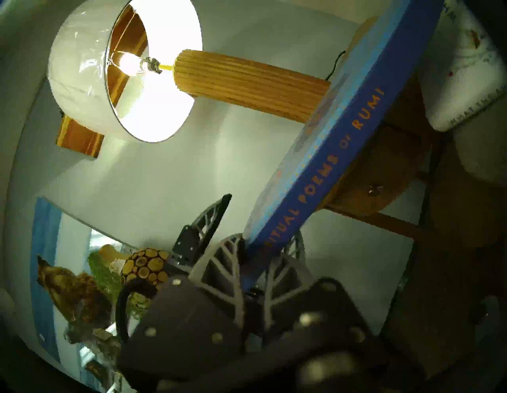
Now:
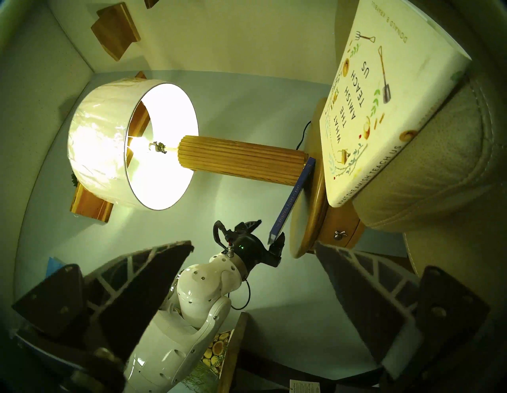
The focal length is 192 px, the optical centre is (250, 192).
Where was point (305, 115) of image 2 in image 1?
[333, 52]
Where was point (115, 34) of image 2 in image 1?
out of view
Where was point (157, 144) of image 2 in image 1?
[150, 61]
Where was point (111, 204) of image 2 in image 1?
[101, 137]
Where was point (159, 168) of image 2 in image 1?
[154, 97]
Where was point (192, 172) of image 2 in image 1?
[192, 100]
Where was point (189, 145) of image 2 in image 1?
[188, 60]
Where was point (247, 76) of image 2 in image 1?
[267, 1]
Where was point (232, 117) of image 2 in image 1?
[245, 43]
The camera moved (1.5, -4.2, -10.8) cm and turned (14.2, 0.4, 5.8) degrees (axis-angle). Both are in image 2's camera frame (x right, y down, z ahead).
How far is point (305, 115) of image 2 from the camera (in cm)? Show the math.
Same point in image 1: (333, 52)
Lens distortion: too large to triangulate
Estimated depth ≈ 112.6 cm
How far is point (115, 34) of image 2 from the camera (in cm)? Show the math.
Same point in image 1: out of view, so can't triangulate
Estimated depth ≈ 92.3 cm
